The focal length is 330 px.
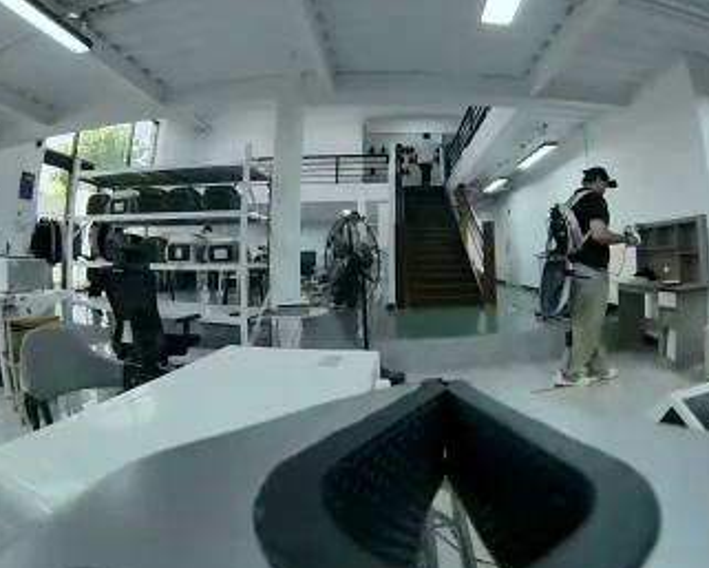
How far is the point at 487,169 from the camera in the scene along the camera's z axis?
411.7 cm

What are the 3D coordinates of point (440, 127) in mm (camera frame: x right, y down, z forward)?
(1153, -2200, 4224)

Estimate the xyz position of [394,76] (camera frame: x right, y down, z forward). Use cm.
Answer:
(31.6, -203.7, 287.8)

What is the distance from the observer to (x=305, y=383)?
42.0 centimetres

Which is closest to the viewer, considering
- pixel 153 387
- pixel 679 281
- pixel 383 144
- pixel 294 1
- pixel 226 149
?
pixel 153 387

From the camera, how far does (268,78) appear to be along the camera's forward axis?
10.077 ft

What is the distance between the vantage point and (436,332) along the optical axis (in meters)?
3.460

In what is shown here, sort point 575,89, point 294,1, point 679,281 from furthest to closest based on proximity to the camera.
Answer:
1. point 575,89
2. point 679,281
3. point 294,1

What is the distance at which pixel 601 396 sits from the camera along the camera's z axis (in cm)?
207.6

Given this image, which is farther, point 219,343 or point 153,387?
point 219,343

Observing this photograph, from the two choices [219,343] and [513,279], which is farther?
[513,279]

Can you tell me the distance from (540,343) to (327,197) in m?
3.558

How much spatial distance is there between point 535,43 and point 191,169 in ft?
10.582

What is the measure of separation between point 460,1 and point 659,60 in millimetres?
2158

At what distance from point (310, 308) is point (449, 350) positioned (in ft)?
4.744

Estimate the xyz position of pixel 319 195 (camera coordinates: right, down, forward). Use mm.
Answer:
(-564, -1318, 5023)

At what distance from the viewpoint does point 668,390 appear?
1.850 metres

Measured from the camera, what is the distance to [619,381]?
7.260 feet

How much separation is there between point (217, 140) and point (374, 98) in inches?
139.27

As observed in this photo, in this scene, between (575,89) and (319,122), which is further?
(319,122)

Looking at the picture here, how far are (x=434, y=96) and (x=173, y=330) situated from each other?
3090 mm

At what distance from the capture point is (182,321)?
2.608m

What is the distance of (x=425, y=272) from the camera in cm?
450.7
